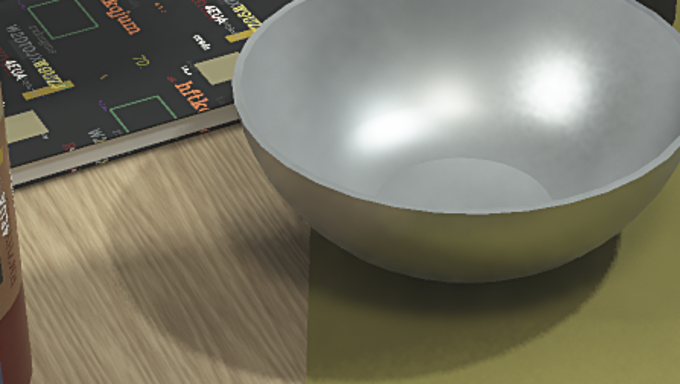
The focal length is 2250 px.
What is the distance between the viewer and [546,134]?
85.5 centimetres

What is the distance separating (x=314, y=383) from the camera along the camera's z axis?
2.476 ft

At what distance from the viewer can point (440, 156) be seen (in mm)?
856

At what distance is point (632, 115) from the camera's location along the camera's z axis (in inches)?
32.81

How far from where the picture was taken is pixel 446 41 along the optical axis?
86.9cm

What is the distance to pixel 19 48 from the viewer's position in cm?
91.2
